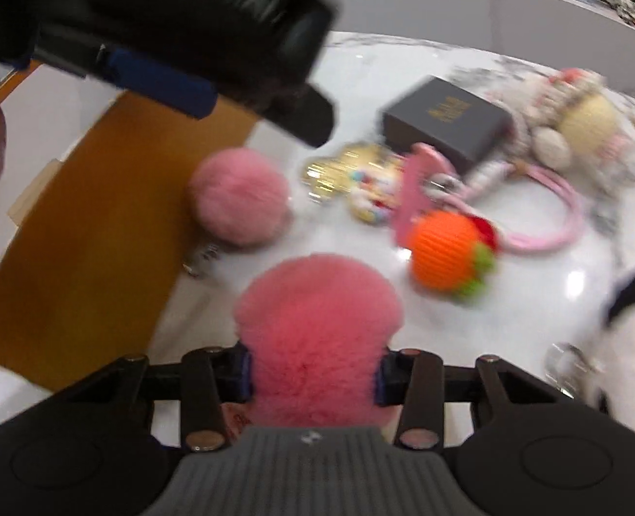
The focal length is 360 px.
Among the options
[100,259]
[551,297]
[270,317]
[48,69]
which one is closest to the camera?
[270,317]

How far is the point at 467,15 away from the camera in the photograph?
959 mm

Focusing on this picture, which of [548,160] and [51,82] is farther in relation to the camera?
[51,82]

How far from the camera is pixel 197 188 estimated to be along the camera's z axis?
0.20 meters

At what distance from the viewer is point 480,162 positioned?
0.737 ft

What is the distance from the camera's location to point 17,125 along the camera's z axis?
0.24 meters

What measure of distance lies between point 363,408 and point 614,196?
277 mm

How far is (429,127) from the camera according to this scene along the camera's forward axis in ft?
0.74

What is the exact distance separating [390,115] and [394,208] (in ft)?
0.23

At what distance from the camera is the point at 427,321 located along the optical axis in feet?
0.63

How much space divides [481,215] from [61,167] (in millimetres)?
232

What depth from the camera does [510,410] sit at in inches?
2.46

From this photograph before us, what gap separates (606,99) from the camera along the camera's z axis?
0.17 m

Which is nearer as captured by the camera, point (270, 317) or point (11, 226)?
point (270, 317)

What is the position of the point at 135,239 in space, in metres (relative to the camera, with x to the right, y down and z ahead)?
(-0.095, -0.009, 0.174)

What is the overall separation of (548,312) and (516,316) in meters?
0.02

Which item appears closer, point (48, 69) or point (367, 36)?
point (48, 69)

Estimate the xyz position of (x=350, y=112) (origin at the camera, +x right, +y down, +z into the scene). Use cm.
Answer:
(2.9, -12.4, 29.4)

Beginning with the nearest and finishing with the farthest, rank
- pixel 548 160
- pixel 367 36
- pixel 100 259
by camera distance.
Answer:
pixel 100 259, pixel 548 160, pixel 367 36

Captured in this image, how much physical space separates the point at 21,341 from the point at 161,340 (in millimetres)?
98

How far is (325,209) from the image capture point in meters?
0.24

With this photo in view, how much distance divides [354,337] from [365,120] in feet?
0.74

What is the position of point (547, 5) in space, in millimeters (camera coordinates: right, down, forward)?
(768, -824, 802)
